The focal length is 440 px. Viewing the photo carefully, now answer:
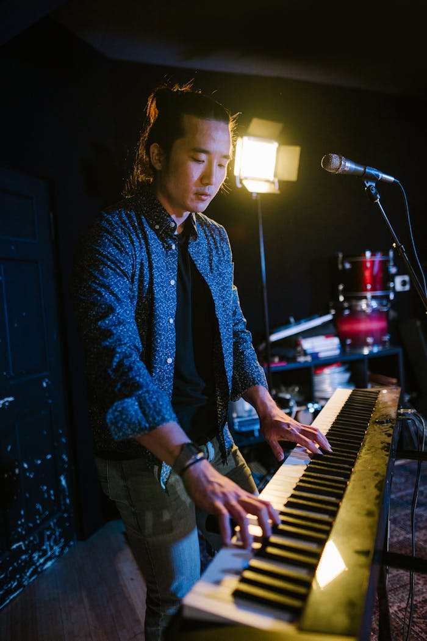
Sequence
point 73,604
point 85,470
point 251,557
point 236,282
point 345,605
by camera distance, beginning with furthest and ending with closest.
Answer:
point 236,282, point 85,470, point 73,604, point 251,557, point 345,605

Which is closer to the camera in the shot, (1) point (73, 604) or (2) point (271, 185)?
(1) point (73, 604)

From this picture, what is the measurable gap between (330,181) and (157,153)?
3.43 m

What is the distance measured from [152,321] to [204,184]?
455 millimetres

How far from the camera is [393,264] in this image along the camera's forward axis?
461 centimetres

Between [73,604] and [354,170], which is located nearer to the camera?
[354,170]

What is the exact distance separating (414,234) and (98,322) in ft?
15.0

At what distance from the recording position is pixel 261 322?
13.7ft

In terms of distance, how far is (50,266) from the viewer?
2936 millimetres

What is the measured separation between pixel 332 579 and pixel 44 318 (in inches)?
99.9

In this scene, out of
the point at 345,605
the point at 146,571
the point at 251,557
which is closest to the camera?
the point at 345,605

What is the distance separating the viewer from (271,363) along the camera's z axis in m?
3.62

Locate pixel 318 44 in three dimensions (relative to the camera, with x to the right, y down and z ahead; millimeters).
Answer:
(875, -2308, 3717)

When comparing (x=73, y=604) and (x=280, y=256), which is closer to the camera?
(x=73, y=604)

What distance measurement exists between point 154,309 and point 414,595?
207cm

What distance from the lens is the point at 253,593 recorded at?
0.70m

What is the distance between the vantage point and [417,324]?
14.9 feet

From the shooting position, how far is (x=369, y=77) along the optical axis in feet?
14.2

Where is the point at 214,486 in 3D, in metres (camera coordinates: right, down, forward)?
(0.00, 0.32, 0.85)

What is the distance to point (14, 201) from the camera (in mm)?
2664

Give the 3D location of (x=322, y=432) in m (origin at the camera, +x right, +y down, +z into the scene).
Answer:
(0.34, 0.35, 1.40)

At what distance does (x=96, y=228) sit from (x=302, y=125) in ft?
12.1

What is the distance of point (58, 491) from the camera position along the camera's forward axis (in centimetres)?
294
